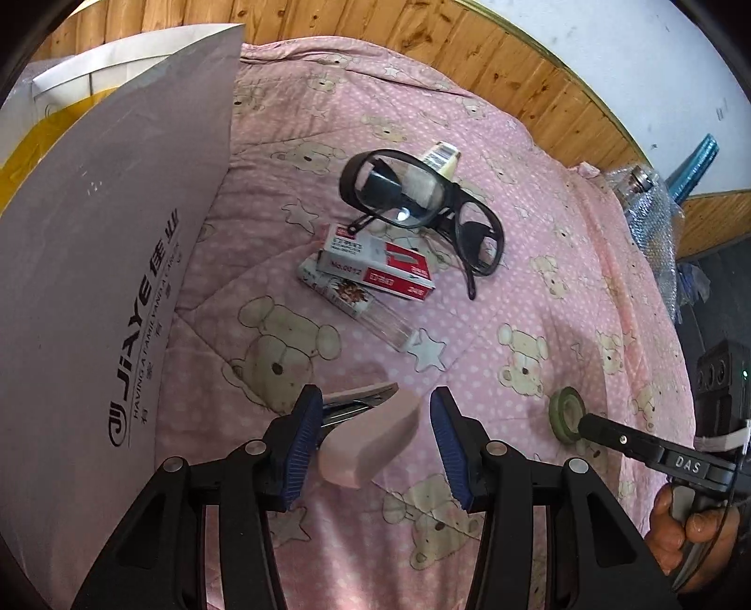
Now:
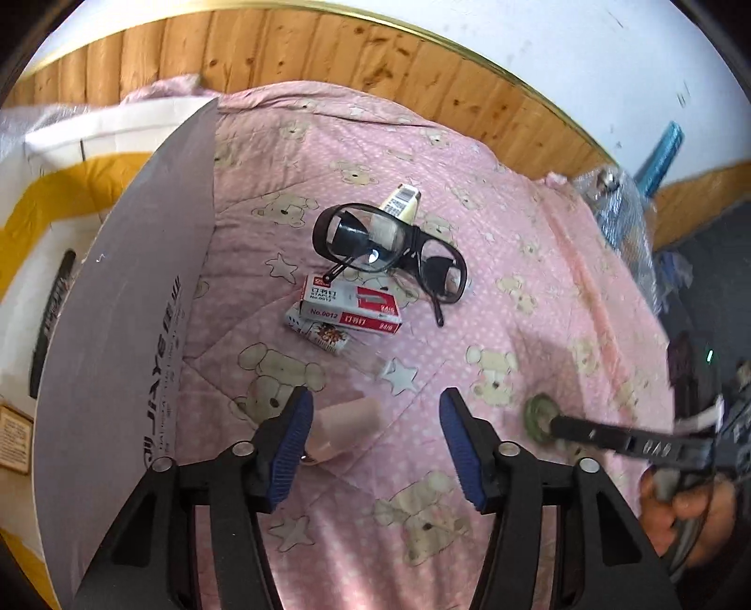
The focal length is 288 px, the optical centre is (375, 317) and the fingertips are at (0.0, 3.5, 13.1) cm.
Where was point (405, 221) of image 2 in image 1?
[445, 177]
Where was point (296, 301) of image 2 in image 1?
[314, 252]
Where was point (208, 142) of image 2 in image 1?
[229, 72]
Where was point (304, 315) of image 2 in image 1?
[322, 268]
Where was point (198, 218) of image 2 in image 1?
[210, 155]
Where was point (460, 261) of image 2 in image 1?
[497, 230]
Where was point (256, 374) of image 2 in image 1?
[259, 332]
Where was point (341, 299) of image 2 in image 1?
[367, 253]
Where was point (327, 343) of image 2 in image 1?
[346, 302]
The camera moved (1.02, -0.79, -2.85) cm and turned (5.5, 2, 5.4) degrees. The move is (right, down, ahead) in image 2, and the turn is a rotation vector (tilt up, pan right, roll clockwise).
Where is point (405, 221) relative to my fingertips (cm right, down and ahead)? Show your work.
Same point in image 1: (445, 177)
Lens distortion: too large to triangulate
Estimated depth: about 23.0 cm
Right of the camera: about 2.5 cm
Down from the camera: about -8.1 cm
From the fingertips = (right, down, depth) - fingertips = (2.5, -8.1, 23.0) - (0.0, 3.5, 13.1) = (2.5, -11.6, 9.9) cm
If I closed now, would that point be between the fingertips? no
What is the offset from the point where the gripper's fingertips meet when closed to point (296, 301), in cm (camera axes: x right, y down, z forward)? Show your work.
Same point in image 1: (314, 252)
Lens distortion: small
Without the rotation = (314, 252) rotated by (-5.5, -2, -5.4) degrees = (300, 286)
Shift in y = 286 - 301 = -15 px
Pixels from centre = 286 - 317 = -31 px
Depth = (focal length * move down - pixels from centre * move ahead) / shift = (288 * (-0.79) - (-31) * (-2.85)) / (-15) = (-227.52 - 88.35) / (-15) = -315.87 / (-15) = 21.1 cm
Right of the camera = (x - centre x) * depth / focal length = (296 - 375) * 21.1 / 288 = -5.8 cm
Down from the camera = (y - centre y) * depth / focal length = (301 - 317) * 21.1 / 288 = -1.2 cm
From the fingertips = (right, down, depth) - fingertips = (-5.8, -1.2, 21.1) - (0.0, 3.5, 13.1) = (-5.8, -4.7, 8.0) cm
If I closed now, would that point be between the fingertips? no
